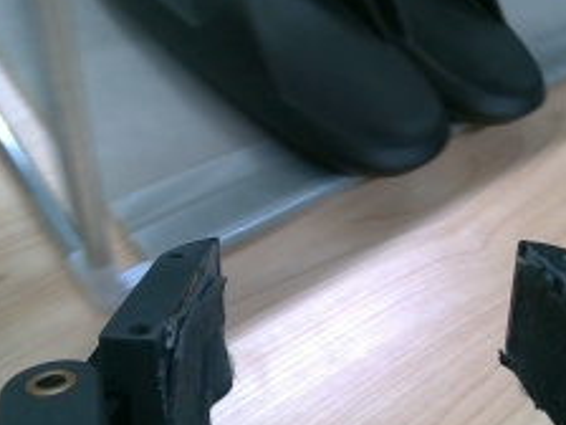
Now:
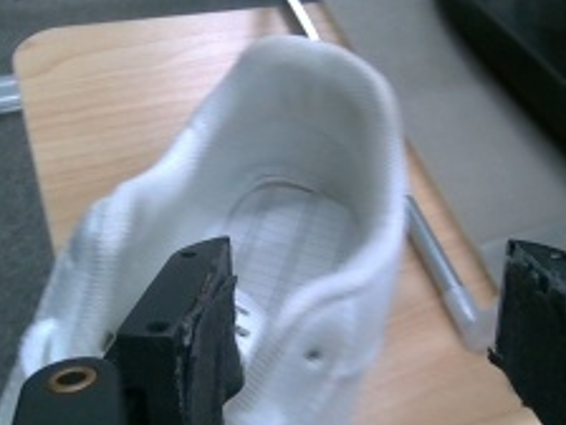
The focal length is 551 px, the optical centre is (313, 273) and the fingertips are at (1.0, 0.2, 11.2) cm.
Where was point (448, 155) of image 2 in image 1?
[86, 117]
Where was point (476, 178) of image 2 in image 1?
[118, 135]
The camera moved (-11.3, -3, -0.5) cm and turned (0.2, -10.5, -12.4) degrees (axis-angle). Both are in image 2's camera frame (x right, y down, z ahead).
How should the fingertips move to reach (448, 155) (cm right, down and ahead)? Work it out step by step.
Same point in image 1: (86, 117)
Lens distortion: small
Without the rotation = (86, 117) rotated by (-0.2, 10.5, 12.4) degrees = (232, 95)
Disparity in x = 232 − 448 = -216 px
Pixels from centre = 232 − 313 = -81 px
Depth = (focal length × move right − pixels from centre × move ahead) ÷ disparity = (551 × (-11.3) − (-81) × (-0.5)) ÷ (-216) = (-6226.3 − 40.5) ÷ (-216) = -6266.8 ÷ (-216) = 29.0 cm
Right of the camera = (x − centre x) × depth ÷ focal length = (448 − 313) × 29.0 ÷ 551 = 7.1 cm
Down from the camera = (y − centre y) × depth ÷ focal length = (155 − 273) × 29.0 ÷ 551 = -6.2 cm
From the fingertips = (right, down, depth) − fingertips = (7.1, -6.2, 29.0) − (1.0, 0.2, 11.2) = (6.1, -6.4, 17.8) cm
Between the fingers? no
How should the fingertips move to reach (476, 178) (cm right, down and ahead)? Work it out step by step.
Same point in image 1: (118, 135)
Lens distortion: small
Without the rotation = (118, 135) rotated by (-0.2, 10.5, 12.4) degrees = (257, 116)
Disparity in x = 257 − 476 = -219 px
Pixels from centre = 257 − 313 = -56 px
Depth = (focal length × move right − pixels from centre × move ahead) ÷ disparity = (551 × (-11.3) − (-56) × (-0.5)) ÷ (-219) = (-6226.3 − 28) ÷ (-219) = -6254.3 ÷ (-219) = 28.6 cm
Right of the camera = (x − centre x) × depth ÷ focal length = (476 − 313) × 28.6 ÷ 551 = 8.5 cm
Down from the camera = (y − centre y) × depth ÷ focal length = (178 − 273) × 28.6 ÷ 551 = -4.9 cm
From the fingertips = (right, down, depth) − fingertips = (8.5, -4.9, 28.6) − (1.0, 0.2, 11.2) = (7.5, -5.1, 17.4) cm
Between the fingers? no
